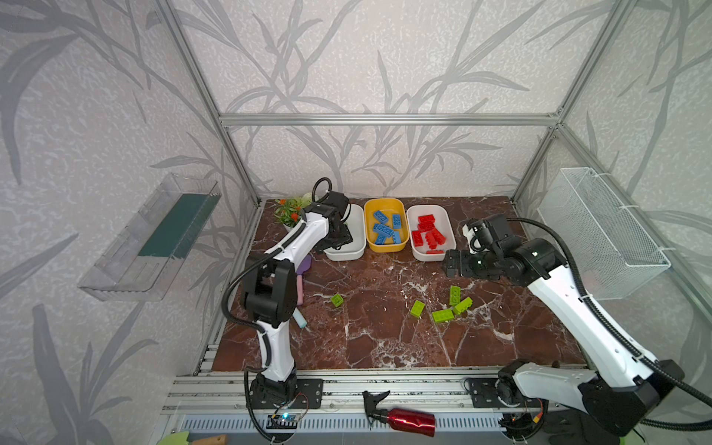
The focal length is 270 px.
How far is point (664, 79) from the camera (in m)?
0.643
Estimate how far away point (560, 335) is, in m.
0.860
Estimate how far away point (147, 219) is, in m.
0.683
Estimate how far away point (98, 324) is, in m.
0.567
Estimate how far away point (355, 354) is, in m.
0.823
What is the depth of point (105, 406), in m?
0.577
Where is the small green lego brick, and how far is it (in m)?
(418, 307), 0.901 m
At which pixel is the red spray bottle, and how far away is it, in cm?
(395, 418), 68.0 cm
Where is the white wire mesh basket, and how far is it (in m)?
(628, 263), 0.598 m
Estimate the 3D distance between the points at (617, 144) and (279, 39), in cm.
101.1
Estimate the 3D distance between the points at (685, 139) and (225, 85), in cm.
122.8
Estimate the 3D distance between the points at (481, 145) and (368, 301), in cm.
73.4
